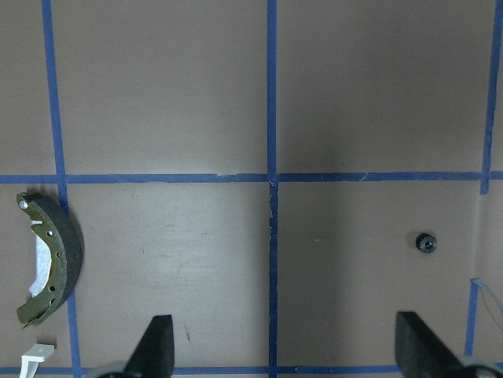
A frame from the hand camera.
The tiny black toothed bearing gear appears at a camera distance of forty-two centimetres.
